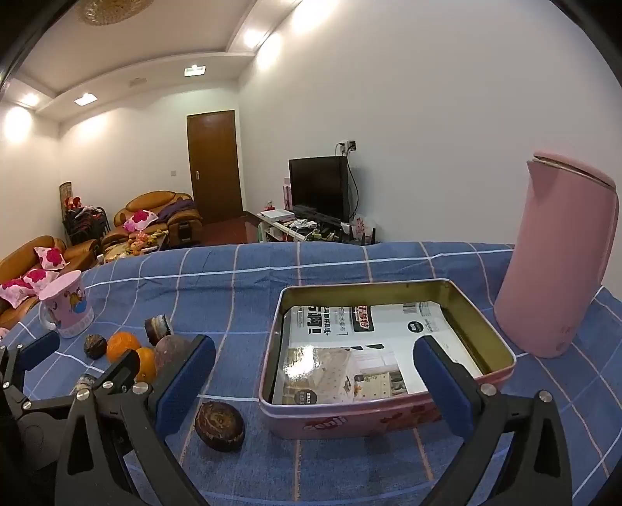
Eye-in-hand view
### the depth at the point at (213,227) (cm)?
393.8

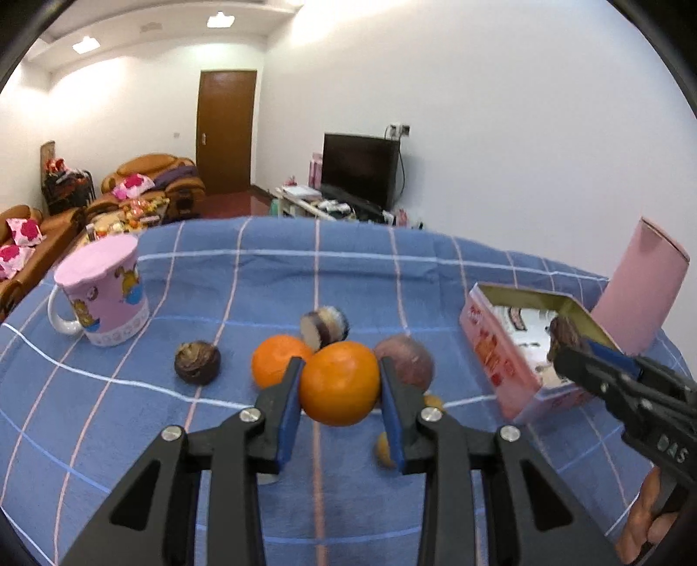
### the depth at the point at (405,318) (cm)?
27.7

